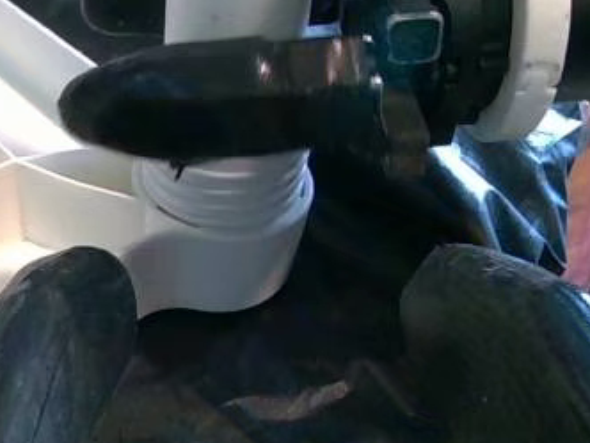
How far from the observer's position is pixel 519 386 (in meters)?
0.076

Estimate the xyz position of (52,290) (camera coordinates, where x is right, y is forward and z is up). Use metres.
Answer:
(-0.028, 0.080, -0.008)

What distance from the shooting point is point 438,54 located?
6.52 inches

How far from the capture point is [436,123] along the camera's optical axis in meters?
0.179

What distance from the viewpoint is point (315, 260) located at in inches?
8.86

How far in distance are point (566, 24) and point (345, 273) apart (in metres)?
0.093

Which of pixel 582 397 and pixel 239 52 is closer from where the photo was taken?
pixel 582 397

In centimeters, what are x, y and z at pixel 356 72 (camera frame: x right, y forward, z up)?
(1.2, 14.8, 3.0)

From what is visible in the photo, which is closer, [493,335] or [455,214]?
[493,335]

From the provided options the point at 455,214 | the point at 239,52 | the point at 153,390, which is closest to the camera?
the point at 239,52

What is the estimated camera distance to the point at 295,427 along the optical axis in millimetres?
184

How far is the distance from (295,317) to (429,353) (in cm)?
11.3

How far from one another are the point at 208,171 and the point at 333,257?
0.062 m

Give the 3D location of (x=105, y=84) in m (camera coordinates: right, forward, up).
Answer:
(-0.038, 0.143, 0.028)

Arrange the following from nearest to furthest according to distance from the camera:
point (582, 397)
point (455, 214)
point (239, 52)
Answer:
point (582, 397) < point (239, 52) < point (455, 214)

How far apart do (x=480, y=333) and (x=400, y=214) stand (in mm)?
158

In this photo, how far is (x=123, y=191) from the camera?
20.0 cm

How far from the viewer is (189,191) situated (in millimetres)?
182

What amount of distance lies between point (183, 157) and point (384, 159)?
0.042 metres

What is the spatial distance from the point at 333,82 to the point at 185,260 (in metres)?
0.071

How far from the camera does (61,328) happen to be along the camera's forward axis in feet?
0.247

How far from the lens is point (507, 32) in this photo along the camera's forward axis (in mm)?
168

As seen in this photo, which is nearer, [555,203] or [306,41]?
[306,41]
